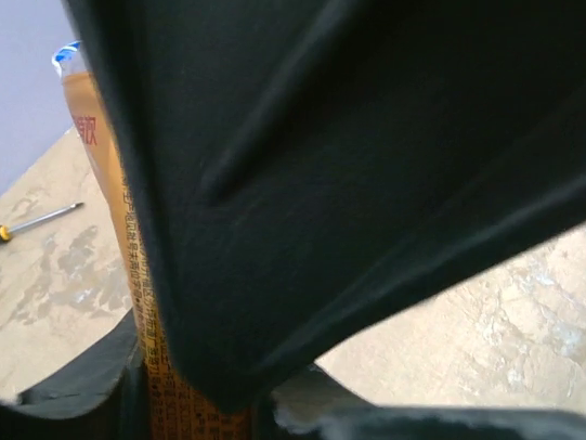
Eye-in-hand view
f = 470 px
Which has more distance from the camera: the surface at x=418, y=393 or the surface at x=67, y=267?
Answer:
The surface at x=67, y=267
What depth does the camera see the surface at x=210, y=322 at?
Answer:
Around 6.7 cm
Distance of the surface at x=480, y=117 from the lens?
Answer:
Around 5.0 cm
